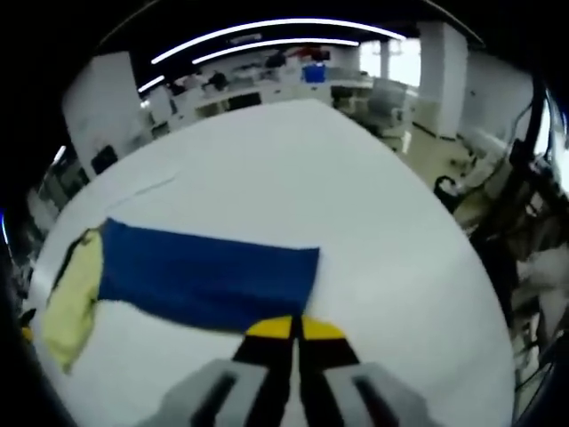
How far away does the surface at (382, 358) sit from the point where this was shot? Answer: 104mm
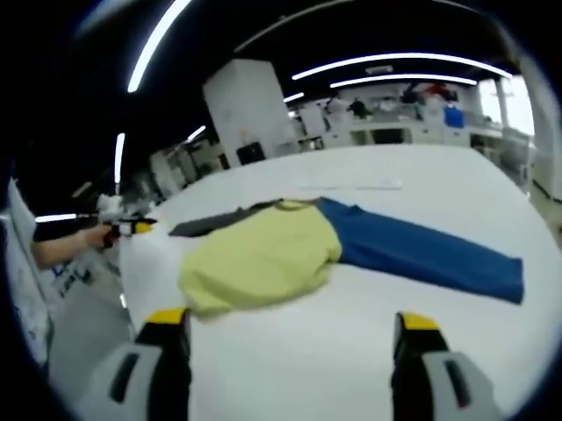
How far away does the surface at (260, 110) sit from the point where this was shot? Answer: 2653mm
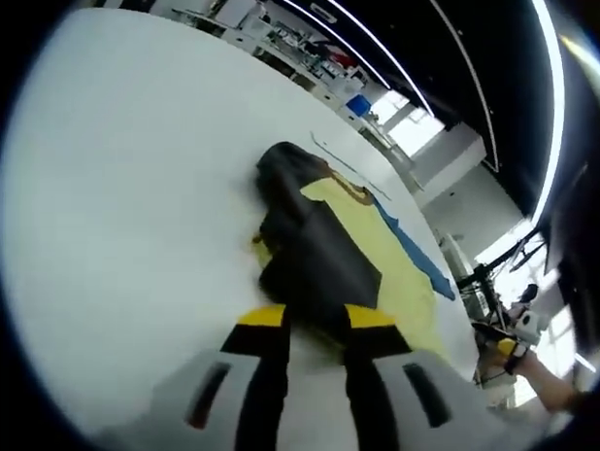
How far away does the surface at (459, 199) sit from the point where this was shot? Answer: 4063mm
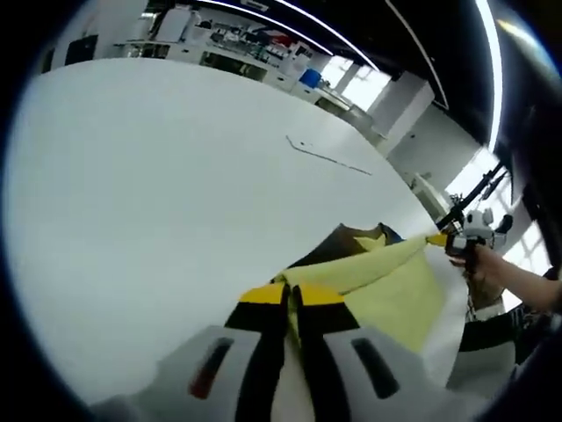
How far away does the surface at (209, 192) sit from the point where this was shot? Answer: 181mm
